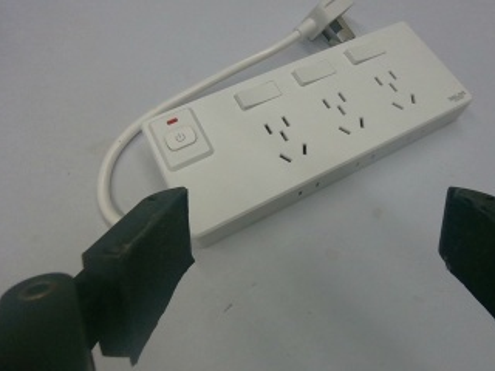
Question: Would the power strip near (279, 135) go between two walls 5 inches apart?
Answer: Yes.

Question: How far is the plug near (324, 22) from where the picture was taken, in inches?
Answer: ~9.9 inches.

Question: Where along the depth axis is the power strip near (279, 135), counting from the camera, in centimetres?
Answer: ~21.4 centimetres.

